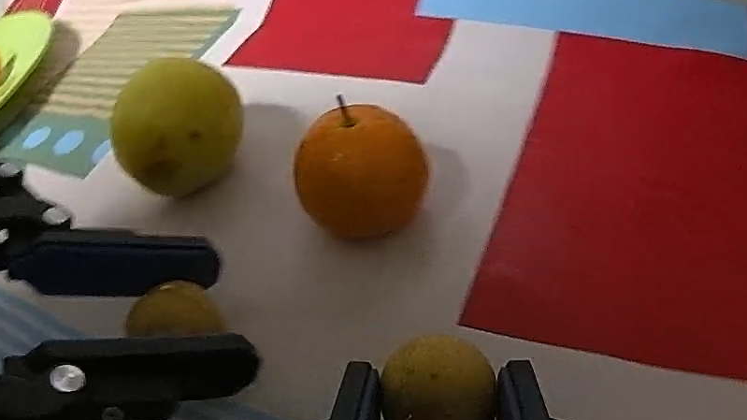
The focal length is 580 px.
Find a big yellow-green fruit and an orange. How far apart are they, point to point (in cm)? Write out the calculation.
Big yellow-green fruit: pixel (177, 117), depth ≈ 17.2 cm
Orange: pixel (359, 164), depth ≈ 15.9 cm
Offset across the image ≈ 6.5 cm
Depth offset = 17.2 - 15.9 = 1.3 cm
Total distance = √(offset across the image² + depth offset²) = √(6.5² + 1.3²) = 6.6 cm
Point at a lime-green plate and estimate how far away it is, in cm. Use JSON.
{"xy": [21, 36], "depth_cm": 30.4}
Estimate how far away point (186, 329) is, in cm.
13.0
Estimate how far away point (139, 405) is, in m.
0.10
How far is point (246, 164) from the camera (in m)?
0.21
